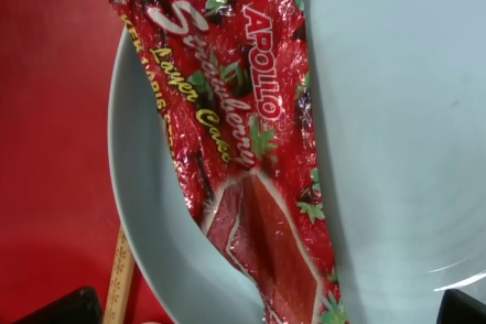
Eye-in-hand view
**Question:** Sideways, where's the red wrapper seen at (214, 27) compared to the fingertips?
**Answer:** Left by 1.6 cm.

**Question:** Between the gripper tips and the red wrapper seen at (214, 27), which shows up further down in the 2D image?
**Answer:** The gripper tips.

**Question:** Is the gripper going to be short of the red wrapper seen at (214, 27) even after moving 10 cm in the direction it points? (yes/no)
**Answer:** No.

